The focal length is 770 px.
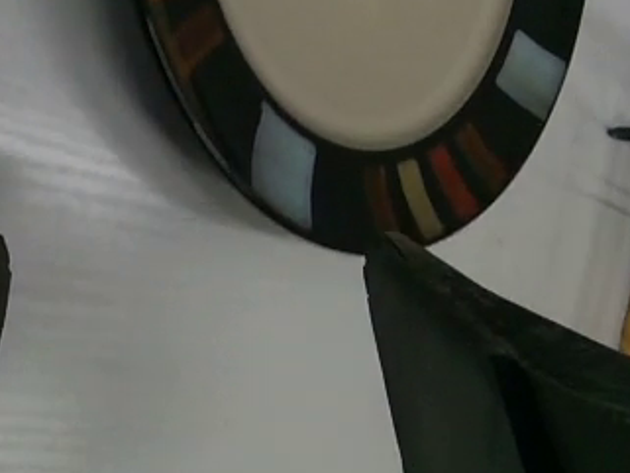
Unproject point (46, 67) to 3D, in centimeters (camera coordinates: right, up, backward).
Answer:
(-6.5, 4.1, -17.7)

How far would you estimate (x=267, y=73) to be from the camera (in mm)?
218

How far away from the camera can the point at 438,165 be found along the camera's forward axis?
0.894 ft

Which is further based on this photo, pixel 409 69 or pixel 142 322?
pixel 409 69

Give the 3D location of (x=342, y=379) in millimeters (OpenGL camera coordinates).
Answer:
(9, -50, -278)

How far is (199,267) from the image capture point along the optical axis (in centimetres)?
22.2

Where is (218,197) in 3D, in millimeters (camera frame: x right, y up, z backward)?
(-28, 12, -223)

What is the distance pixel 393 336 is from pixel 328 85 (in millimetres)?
116

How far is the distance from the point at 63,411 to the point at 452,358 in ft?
0.410

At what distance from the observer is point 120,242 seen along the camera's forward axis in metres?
0.201

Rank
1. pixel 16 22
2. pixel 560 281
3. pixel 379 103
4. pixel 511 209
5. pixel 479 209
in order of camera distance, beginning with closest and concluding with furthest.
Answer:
pixel 16 22 → pixel 379 103 → pixel 479 209 → pixel 511 209 → pixel 560 281

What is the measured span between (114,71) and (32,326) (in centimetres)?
6.8

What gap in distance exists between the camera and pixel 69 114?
0.603ft

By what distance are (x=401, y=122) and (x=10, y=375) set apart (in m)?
0.151

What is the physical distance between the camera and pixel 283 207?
213mm

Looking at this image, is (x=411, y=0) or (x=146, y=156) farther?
(x=411, y=0)

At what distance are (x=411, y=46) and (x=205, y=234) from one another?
102mm

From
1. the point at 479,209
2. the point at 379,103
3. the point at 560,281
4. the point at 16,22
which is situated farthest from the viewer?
the point at 560,281

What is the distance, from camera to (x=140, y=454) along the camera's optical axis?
0.218 meters

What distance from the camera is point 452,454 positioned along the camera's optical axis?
0.361 feet

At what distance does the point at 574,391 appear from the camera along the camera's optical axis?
0.259ft

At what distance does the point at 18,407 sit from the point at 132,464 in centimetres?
4.2
